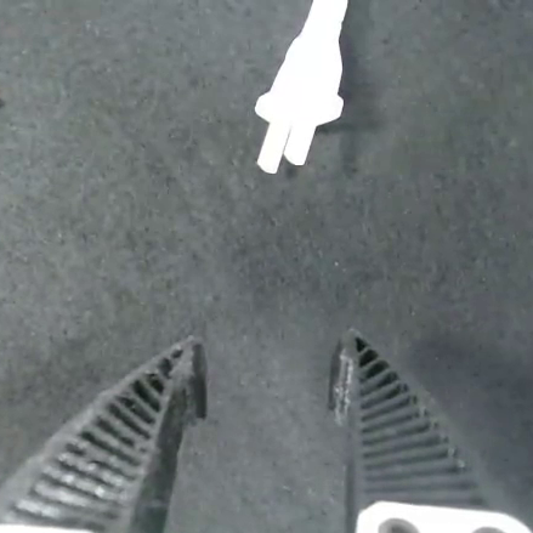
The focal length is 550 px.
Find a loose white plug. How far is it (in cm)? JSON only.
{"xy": [301, 92], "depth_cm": 14.1}
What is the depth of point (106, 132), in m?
0.160
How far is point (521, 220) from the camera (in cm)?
14.1
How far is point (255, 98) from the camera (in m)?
0.153
